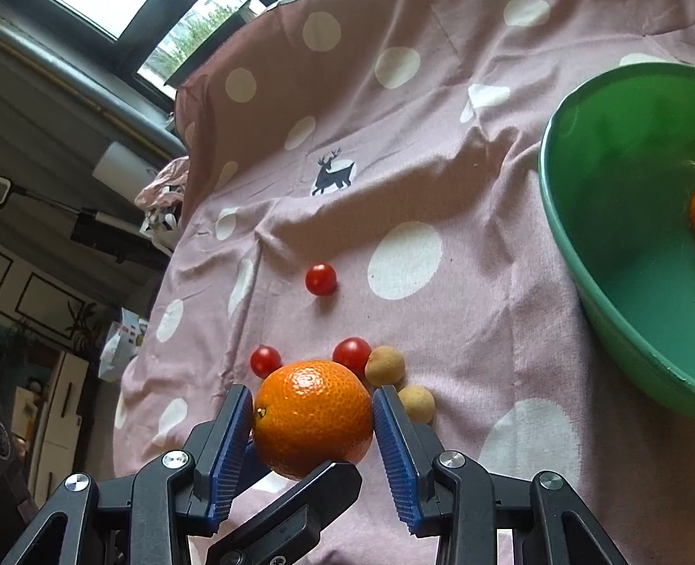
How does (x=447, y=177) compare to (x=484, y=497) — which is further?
(x=447, y=177)

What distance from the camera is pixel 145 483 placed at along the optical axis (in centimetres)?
5.8

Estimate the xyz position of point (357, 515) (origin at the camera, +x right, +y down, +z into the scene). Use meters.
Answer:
(0.009, 0.139, 0.175)

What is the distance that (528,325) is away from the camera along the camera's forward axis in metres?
0.163

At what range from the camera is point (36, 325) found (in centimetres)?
154.4

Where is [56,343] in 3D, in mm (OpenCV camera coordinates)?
(-1840, 363, 1608)

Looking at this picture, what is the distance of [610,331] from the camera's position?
97 millimetres

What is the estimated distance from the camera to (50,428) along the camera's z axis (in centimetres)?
127.8

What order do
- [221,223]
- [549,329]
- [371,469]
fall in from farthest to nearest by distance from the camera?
[221,223] > [371,469] > [549,329]

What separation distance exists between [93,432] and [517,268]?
221.6 centimetres

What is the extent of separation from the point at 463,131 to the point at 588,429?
0.225m

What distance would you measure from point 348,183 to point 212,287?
0.219 meters

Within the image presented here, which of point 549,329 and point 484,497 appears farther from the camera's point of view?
point 549,329

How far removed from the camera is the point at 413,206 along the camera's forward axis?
276 millimetres

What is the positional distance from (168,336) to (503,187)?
0.453 m

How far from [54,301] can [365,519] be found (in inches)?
98.01

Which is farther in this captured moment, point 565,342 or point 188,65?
point 188,65

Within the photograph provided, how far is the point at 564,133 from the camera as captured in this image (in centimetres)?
14.8

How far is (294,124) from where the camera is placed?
0.529m

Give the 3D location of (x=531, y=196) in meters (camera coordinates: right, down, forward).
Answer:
(0.114, -0.054, 0.188)

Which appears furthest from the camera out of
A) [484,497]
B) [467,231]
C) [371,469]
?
[467,231]

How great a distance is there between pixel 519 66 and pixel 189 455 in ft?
1.346

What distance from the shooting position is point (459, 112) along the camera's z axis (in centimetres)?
30.7
